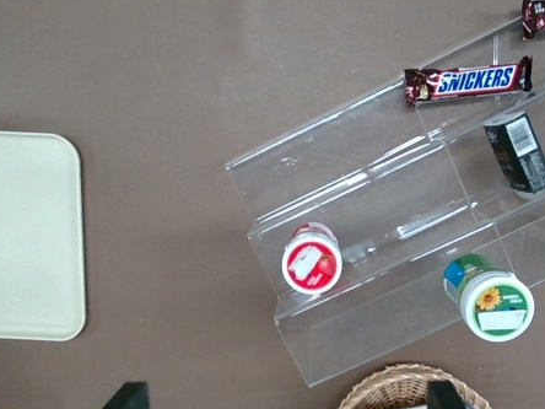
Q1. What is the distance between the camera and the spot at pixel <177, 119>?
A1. 0.585 metres.

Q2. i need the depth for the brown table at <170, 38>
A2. 0.573 metres.

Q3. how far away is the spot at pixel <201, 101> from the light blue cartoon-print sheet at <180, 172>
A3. Light blue cartoon-print sheet not found.

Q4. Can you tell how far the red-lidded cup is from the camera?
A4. 0.404 metres.

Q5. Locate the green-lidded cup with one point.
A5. <489, 296>

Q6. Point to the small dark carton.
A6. <517, 152>

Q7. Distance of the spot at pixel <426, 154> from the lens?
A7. 0.550 metres.

